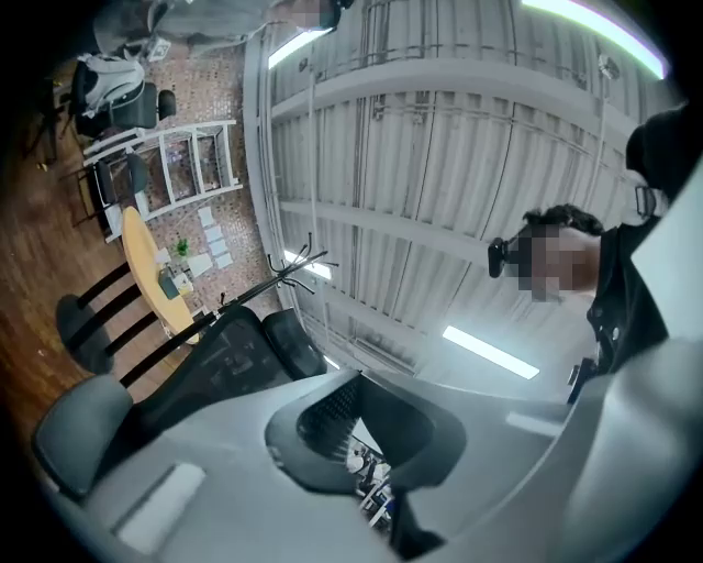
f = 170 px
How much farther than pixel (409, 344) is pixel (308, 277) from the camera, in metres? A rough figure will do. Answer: 0.6
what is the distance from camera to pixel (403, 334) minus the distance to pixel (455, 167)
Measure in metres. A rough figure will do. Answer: 1.2
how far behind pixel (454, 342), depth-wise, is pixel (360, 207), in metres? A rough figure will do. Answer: 0.6
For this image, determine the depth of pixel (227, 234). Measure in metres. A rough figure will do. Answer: 2.4
